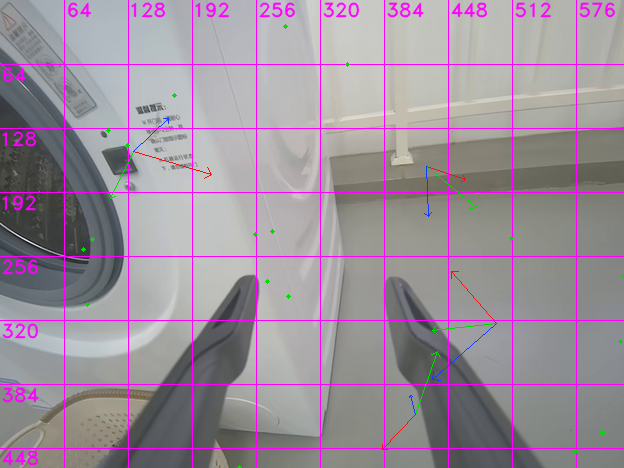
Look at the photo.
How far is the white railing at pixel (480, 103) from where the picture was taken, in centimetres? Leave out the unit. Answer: 106.0
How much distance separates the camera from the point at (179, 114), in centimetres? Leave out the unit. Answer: 22.2
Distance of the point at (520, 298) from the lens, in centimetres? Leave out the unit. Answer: 67.4
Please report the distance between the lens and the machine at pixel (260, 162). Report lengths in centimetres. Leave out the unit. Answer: 30.1
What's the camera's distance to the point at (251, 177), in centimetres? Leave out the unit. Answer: 28.3
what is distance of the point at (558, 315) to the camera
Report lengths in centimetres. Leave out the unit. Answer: 62.0
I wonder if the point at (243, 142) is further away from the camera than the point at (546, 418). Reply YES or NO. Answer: NO
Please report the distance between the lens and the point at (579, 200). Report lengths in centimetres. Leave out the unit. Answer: 92.8
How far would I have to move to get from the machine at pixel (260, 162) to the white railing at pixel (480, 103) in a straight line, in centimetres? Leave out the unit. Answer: 102.5
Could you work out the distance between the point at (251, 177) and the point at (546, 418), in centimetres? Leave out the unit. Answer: 56.6
